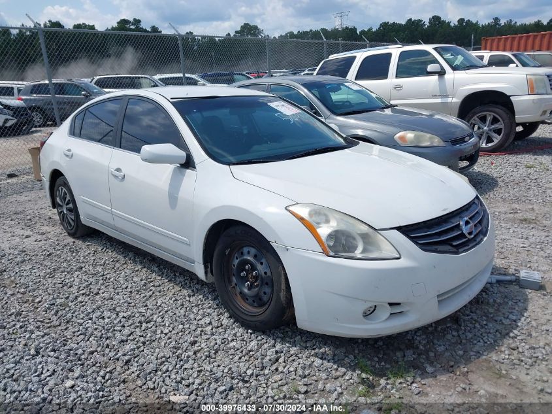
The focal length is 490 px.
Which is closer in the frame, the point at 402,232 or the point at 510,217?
the point at 402,232

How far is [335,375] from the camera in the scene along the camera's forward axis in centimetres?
286

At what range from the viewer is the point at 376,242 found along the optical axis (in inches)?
111

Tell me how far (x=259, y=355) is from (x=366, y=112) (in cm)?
465

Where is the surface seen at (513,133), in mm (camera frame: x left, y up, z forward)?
(-4097, 1261, 8469)

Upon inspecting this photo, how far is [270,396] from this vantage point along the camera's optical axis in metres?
2.74

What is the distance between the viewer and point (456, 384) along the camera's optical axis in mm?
2719

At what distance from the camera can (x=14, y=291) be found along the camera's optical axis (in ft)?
13.8

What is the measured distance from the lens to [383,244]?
9.22 feet

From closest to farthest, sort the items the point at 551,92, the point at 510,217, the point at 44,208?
the point at 510,217 < the point at 44,208 < the point at 551,92

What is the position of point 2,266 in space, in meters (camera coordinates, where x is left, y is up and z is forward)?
(2.63, -0.57, 4.74)

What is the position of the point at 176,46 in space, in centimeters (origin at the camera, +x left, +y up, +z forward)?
(222, 358, 1099)

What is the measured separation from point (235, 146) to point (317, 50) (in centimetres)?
1304

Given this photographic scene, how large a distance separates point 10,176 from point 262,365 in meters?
7.93

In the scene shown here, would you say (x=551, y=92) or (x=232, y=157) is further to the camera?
(x=551, y=92)

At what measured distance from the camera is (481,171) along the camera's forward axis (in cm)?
757

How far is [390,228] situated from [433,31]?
58758 mm

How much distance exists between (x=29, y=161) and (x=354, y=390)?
10566 millimetres

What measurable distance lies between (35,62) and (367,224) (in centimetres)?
914

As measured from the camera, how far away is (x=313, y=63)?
16.8m

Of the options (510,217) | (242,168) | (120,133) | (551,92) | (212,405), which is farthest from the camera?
(551,92)

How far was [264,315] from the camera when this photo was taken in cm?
318
